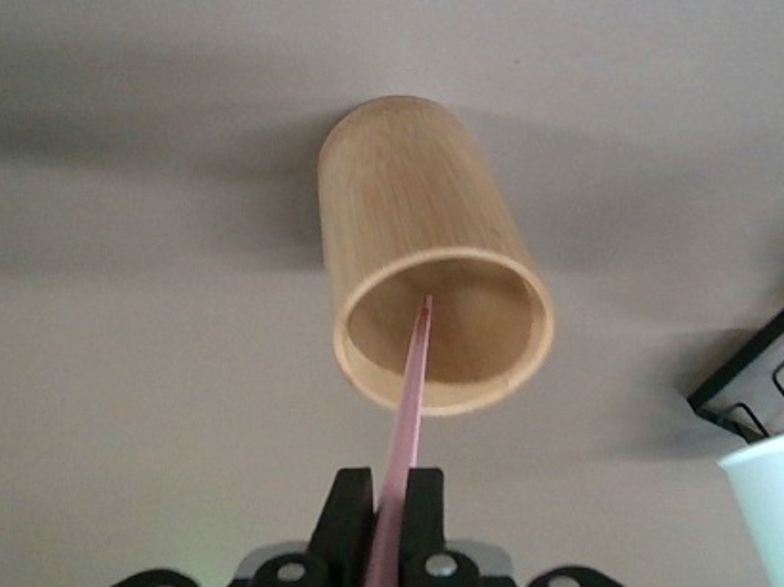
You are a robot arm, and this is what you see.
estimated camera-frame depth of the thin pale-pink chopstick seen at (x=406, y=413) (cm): 19.7
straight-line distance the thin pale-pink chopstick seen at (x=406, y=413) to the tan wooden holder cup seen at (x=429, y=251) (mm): 65
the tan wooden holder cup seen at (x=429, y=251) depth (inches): 9.7
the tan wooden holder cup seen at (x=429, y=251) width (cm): 7.4
